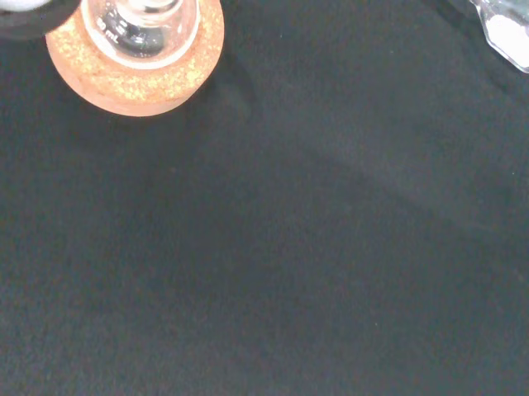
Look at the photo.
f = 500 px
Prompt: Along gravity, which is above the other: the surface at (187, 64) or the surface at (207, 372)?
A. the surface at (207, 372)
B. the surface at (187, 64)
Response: B. the surface at (187, 64)

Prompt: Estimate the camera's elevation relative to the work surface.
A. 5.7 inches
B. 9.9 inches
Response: B. 9.9 inches

